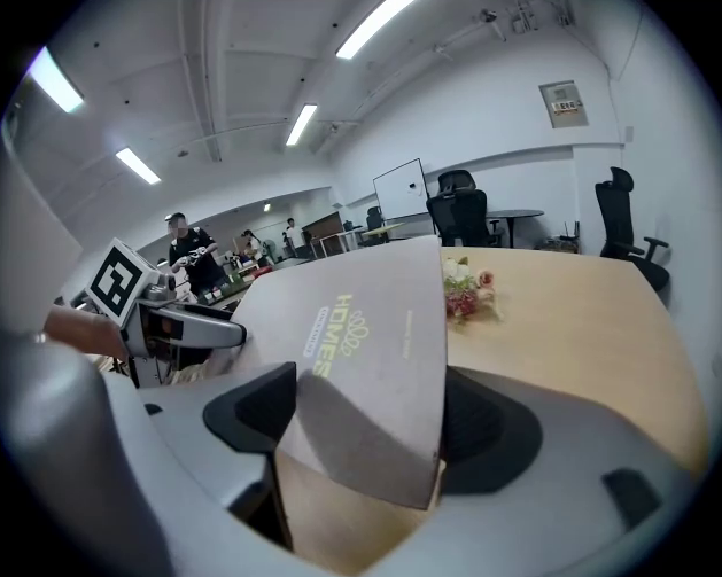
Question: Looking at this photo, what's the depth of point (381,377) in m?
Answer: 0.08m

Question: Along the viewing direction, how far away is point (373,200) in m?
Answer: 3.72m

Question: Which has more distance from the camera: the grey cover at (354,361) or point (498,169)?
Answer: point (498,169)

Question: Which lies at a shorter distance from the camera: point (408,143) or point (414,231)?
Answer: point (408,143)

Question: camera to point (309,132) distance pls
(in m)
Answer: 3.04m

